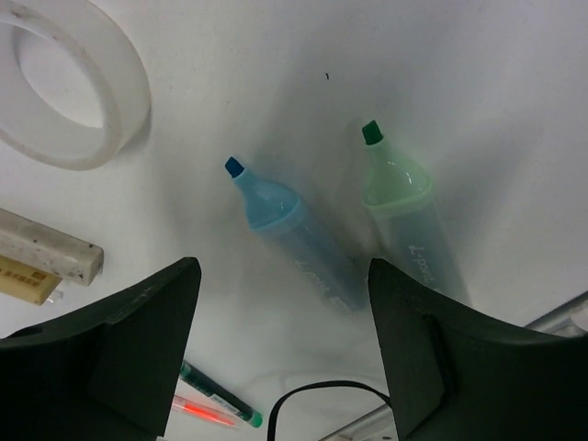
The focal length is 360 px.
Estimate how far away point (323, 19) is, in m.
0.093
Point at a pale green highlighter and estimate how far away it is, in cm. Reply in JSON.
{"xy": [399, 195], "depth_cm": 11.6}
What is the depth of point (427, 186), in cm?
11.8
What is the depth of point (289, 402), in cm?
26.3
